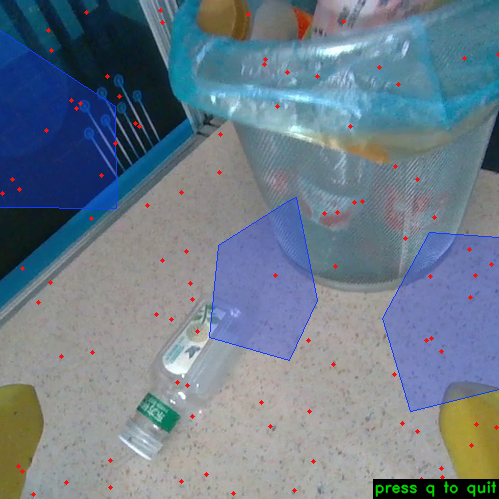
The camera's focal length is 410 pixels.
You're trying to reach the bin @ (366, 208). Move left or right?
right
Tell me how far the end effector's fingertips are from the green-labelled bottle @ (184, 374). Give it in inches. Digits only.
11.8
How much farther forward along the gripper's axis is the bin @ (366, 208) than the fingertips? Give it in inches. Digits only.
10.0
